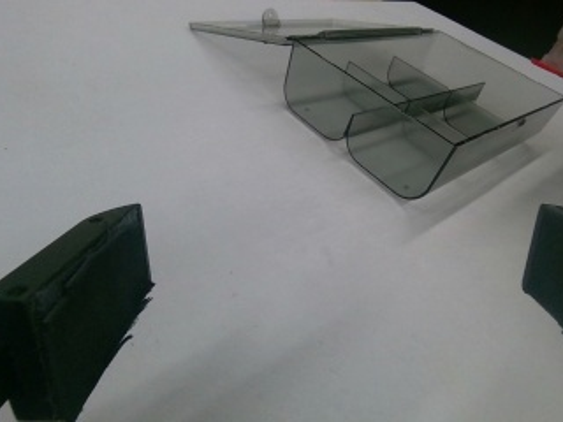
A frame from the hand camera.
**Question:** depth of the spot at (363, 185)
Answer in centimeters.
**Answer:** 21.9 centimeters

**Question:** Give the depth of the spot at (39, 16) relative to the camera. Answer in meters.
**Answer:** 0.279 meters

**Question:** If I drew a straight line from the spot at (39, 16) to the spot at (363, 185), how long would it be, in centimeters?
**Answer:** 26.1 centimeters

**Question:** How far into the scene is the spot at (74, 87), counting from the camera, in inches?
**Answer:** 8.9 inches

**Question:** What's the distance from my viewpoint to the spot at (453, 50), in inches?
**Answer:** 13.2 inches

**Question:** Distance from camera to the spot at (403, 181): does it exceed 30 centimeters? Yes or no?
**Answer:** No

